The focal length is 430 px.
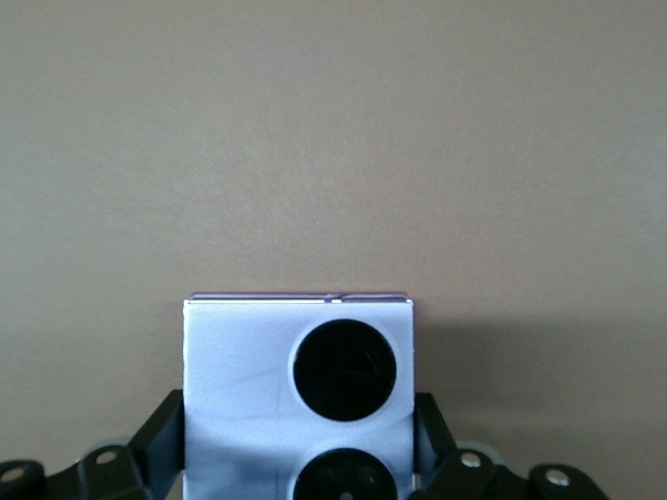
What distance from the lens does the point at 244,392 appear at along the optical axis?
142 millimetres

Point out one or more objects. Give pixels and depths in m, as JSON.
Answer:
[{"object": "white-lilac phone", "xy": [298, 405], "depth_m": 0.142}]

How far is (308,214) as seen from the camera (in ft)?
0.544

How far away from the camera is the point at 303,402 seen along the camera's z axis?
0.142 m

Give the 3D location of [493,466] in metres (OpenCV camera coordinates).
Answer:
(0.040, 0.054, 0.106)

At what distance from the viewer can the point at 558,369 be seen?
0.523 ft

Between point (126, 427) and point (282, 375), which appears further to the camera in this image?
point (126, 427)

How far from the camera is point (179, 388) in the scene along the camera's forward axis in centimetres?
16.4

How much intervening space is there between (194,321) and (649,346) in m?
0.167

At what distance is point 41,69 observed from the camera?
0.173 metres

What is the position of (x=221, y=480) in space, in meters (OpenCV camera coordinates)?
(-0.038, 0.077, 0.141)

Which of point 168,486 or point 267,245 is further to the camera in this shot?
point 267,245

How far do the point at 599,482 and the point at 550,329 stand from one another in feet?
0.194

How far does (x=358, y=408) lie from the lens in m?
0.140

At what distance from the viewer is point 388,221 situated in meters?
0.165

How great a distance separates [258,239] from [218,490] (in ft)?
0.291

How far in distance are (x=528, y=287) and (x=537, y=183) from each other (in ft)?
0.132

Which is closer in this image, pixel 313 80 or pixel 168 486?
pixel 168 486
